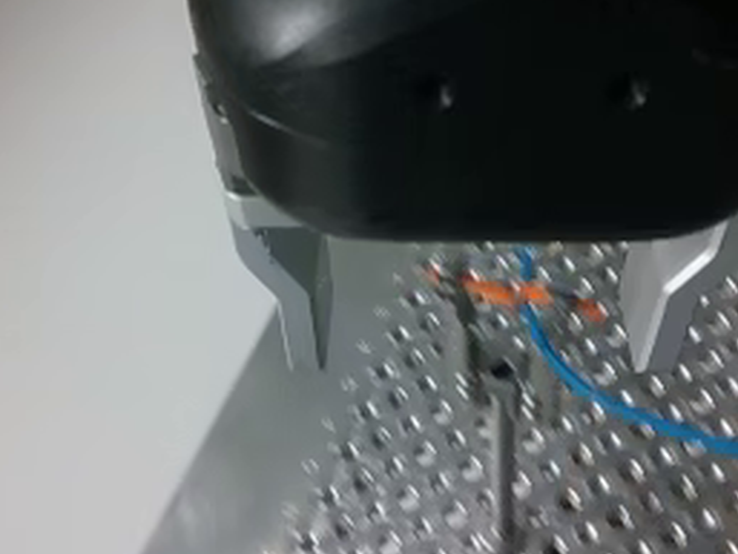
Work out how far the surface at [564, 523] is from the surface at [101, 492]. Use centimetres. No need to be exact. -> 19cm
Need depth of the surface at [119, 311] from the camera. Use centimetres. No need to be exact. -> 43cm
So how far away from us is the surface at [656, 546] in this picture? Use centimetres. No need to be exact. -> 32cm
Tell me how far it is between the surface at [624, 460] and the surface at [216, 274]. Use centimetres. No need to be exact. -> 21cm
